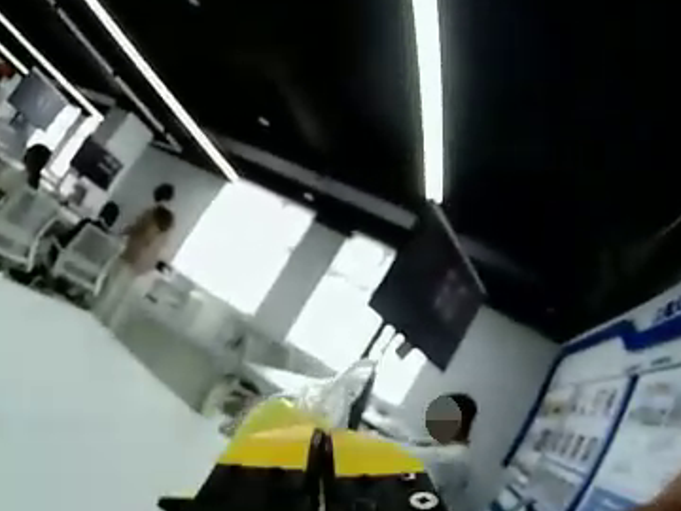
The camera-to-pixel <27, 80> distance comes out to 214 cm.
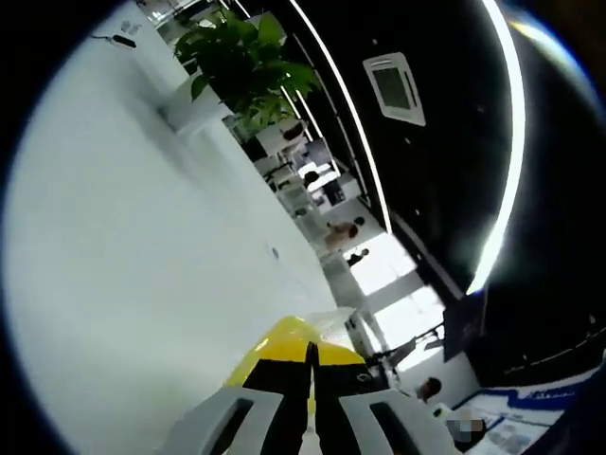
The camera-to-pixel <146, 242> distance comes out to 17 cm.
